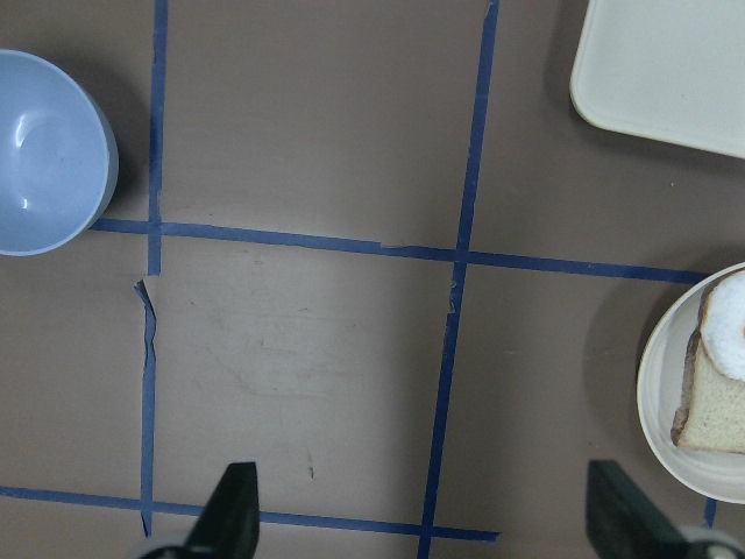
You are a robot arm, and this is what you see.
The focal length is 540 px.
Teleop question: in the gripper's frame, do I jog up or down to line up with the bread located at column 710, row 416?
Down.
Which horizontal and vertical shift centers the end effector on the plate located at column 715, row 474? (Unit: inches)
Right by 10.4 inches and down by 5.2 inches.
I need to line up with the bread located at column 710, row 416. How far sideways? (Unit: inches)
Right by 9.8 inches.
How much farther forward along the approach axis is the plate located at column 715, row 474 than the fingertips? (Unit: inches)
10.6 inches.
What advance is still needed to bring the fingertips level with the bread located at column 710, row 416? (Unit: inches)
10.2 inches.
